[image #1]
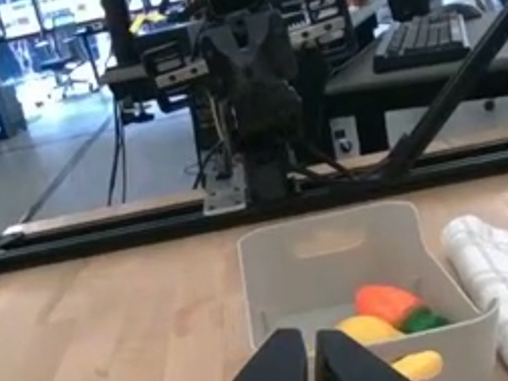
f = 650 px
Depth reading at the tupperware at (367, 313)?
~45.2 centimeters

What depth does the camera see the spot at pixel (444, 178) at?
~75.3 centimeters

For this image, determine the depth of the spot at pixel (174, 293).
~62.3 centimeters

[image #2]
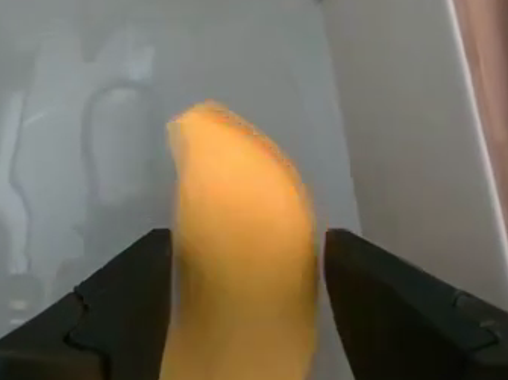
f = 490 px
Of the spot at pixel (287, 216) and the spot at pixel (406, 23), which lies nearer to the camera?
the spot at pixel (287, 216)

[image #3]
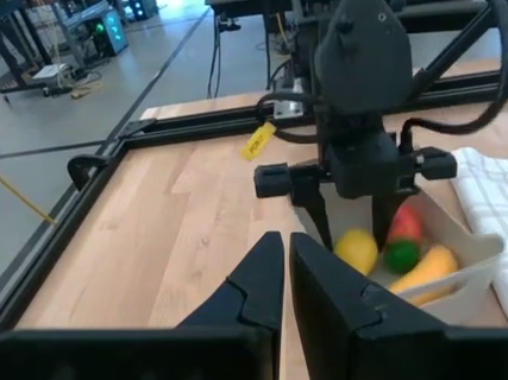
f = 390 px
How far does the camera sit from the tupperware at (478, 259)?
~32.6 centimeters

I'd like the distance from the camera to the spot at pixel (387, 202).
~36.0 centimeters

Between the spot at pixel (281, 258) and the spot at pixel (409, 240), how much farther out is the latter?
~28.1 centimeters

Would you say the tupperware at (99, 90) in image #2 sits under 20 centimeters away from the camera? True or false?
true

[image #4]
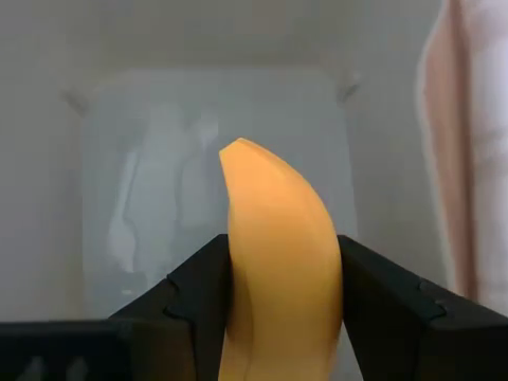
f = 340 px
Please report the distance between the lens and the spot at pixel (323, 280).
~8.7 centimeters

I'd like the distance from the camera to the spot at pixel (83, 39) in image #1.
~487.5 centimeters

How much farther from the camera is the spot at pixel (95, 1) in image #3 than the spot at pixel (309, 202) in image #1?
408.6 centimeters

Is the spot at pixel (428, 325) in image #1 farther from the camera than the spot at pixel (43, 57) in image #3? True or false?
false

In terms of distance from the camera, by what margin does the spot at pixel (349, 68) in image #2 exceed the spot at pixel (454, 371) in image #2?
~8.0 centimeters

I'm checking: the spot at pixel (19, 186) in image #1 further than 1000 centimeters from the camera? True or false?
false

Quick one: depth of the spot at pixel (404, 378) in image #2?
~7.7 centimeters

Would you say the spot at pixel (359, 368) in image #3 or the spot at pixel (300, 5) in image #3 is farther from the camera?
the spot at pixel (300, 5) in image #3

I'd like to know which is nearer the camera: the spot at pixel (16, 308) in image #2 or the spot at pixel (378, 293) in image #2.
the spot at pixel (378, 293) in image #2

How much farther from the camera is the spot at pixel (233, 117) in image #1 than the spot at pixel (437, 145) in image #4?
56.0 centimeters

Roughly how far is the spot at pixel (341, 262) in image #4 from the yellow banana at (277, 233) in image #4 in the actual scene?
~2.0 centimeters

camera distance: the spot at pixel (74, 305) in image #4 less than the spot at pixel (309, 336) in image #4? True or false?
false

